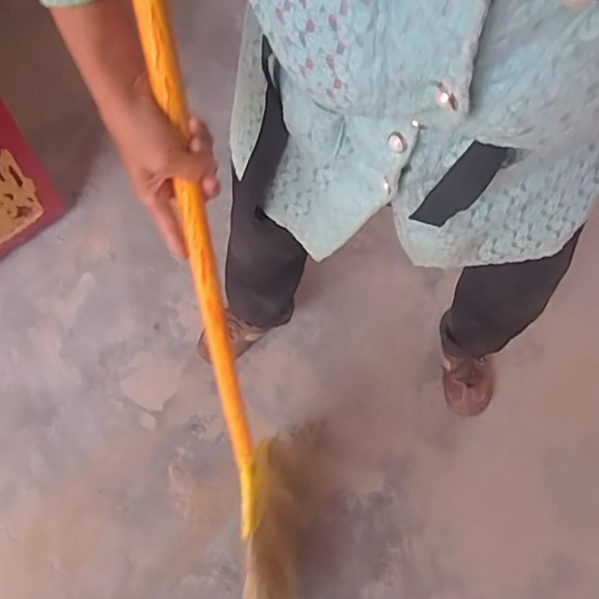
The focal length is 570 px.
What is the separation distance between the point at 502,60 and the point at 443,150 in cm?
19.1

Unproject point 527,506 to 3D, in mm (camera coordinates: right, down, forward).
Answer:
(436, 401, 1042)

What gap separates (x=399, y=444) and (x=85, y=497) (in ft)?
2.034

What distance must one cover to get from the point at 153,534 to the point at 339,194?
2.489 ft

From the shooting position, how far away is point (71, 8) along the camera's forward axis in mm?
431

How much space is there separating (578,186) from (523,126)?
13.15 inches

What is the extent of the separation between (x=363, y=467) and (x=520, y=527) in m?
0.314

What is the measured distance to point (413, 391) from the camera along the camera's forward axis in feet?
3.789

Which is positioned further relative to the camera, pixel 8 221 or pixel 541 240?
pixel 8 221

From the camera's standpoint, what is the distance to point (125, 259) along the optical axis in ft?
4.184

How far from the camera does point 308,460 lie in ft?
3.502

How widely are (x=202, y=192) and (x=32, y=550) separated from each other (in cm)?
85.8

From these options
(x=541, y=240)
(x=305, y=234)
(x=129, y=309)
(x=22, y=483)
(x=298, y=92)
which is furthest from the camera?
(x=129, y=309)

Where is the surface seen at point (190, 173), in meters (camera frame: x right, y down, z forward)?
(-0.090, -0.099, 0.486)

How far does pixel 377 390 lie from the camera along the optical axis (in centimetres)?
115.3

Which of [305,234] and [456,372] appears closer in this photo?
[305,234]

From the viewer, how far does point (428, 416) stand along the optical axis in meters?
1.130

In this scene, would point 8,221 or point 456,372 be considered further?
point 8,221

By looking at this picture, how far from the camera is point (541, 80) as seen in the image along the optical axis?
0.951ft

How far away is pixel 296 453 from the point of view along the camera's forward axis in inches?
42.19

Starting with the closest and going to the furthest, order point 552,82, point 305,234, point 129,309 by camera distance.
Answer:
point 552,82, point 305,234, point 129,309

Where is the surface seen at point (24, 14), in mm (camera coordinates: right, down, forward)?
(-707, -713, 1562)

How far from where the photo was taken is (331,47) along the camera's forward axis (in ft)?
1.033
